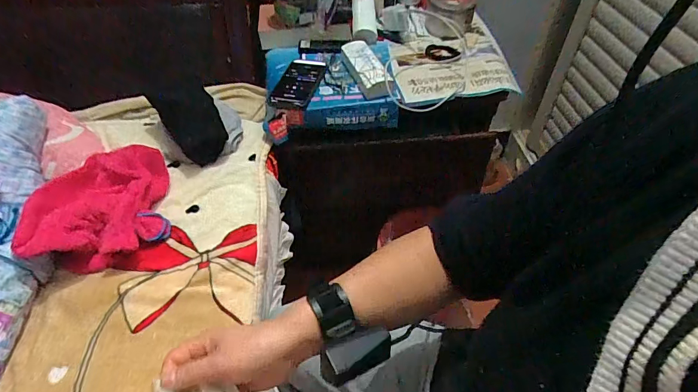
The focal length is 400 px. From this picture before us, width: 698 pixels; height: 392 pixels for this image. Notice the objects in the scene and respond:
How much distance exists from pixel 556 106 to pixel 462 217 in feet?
3.112

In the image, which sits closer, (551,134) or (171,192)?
(171,192)

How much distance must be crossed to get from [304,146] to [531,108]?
79.8 centimetres

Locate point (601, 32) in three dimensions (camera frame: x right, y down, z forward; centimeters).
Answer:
(63.9, -41.4, 101.1)

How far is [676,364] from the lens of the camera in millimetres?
187

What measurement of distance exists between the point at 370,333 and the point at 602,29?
3.387ft

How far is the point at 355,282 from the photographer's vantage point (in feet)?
1.334

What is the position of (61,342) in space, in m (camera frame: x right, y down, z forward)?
(-0.388, 0.198, 0.539)

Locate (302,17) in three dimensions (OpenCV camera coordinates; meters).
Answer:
(-0.102, -0.393, 0.880)

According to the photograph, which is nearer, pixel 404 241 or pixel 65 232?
pixel 404 241

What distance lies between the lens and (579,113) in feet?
3.878

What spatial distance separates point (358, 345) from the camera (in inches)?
14.66

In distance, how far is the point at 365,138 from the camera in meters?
0.811

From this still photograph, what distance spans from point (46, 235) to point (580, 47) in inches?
47.30

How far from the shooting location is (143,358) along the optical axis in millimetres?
524

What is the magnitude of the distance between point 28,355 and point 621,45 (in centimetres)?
141.0

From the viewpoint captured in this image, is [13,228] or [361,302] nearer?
[361,302]

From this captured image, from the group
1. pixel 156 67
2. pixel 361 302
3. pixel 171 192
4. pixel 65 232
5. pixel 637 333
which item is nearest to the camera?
pixel 637 333

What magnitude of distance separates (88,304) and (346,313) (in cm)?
42.0

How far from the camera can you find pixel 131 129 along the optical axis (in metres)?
0.782

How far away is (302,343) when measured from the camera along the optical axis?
1.226 feet

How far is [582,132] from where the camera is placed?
317mm

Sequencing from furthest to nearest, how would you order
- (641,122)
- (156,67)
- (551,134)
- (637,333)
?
(551,134)
(156,67)
(641,122)
(637,333)
